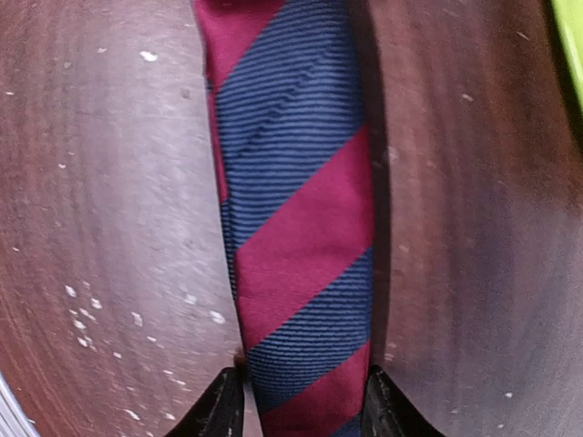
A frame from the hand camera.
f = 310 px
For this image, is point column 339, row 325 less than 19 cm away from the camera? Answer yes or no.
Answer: yes
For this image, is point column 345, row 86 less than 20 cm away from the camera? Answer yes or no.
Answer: yes
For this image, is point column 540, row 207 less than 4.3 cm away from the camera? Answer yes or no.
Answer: no
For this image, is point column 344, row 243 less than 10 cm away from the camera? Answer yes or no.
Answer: yes
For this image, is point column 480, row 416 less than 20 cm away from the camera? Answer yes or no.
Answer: yes
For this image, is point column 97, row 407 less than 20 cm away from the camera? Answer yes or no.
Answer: yes
